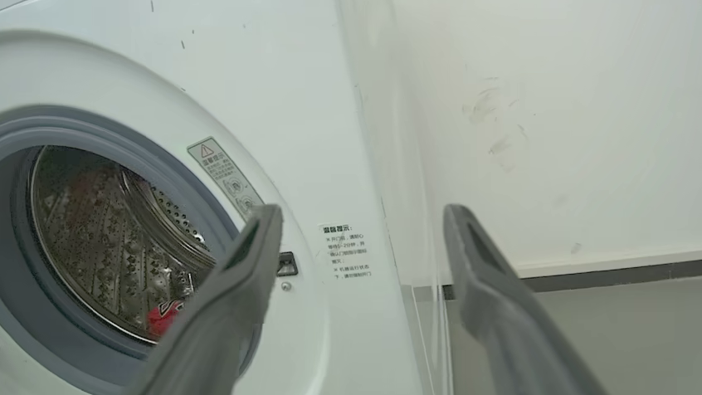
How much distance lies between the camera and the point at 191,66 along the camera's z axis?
28.5 cm

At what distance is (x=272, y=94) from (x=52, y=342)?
1.435 ft

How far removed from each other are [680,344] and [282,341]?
0.784 meters

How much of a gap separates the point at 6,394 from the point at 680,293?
120.0cm

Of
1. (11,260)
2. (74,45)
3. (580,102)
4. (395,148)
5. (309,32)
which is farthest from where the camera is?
(580,102)

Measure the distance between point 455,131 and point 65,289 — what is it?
74.3 centimetres

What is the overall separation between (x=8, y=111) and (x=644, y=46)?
3.188ft

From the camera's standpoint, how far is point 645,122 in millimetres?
806

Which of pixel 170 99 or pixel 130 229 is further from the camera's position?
pixel 130 229

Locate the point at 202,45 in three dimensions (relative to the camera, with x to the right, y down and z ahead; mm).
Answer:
(-101, -104, 278)

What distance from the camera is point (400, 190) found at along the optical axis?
0.408 meters

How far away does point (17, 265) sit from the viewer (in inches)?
19.04

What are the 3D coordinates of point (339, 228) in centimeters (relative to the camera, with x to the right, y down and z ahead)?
(-0.9, 2.3, 31.4)

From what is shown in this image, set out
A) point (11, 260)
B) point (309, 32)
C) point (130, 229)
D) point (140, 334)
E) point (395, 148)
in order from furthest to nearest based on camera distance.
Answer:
point (130, 229), point (140, 334), point (11, 260), point (395, 148), point (309, 32)

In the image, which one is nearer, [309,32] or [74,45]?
[309,32]

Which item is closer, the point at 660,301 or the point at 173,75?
the point at 173,75

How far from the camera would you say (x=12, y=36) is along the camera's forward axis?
312mm

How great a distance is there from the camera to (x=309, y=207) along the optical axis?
1.021 feet

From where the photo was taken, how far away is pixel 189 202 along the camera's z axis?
0.349 metres

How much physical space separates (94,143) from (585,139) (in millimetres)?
863

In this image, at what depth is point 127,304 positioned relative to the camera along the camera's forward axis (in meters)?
0.617

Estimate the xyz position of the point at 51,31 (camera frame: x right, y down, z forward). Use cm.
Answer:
(-22.0, -12.2, 29.5)

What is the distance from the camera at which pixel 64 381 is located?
0.490m
